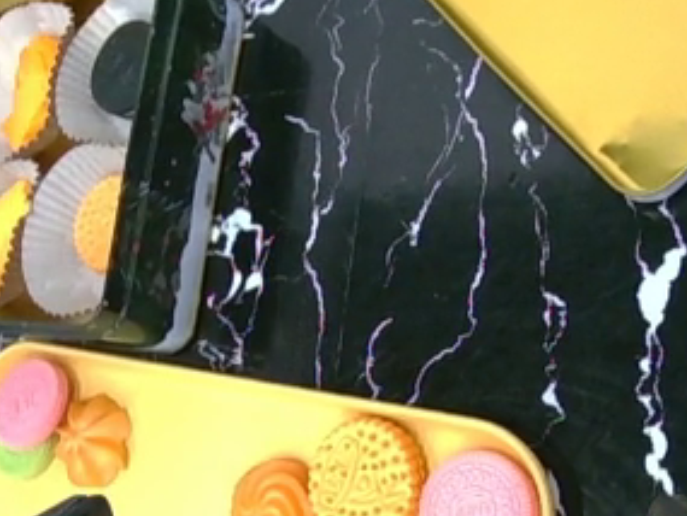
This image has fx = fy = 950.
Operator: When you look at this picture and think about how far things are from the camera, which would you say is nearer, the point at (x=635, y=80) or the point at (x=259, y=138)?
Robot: the point at (x=635, y=80)
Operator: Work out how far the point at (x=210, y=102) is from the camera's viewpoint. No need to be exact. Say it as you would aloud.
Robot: forty-four centimetres
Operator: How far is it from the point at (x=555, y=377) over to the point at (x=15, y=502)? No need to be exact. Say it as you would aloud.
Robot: twenty-eight centimetres
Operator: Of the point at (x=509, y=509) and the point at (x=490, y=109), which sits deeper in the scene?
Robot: the point at (x=490, y=109)
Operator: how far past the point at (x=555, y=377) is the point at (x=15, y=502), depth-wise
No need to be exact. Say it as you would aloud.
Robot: twelve centimetres
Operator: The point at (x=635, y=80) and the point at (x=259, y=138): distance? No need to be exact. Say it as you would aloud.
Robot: seventeen centimetres
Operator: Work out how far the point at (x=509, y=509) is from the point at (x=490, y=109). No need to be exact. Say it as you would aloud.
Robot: sixteen centimetres
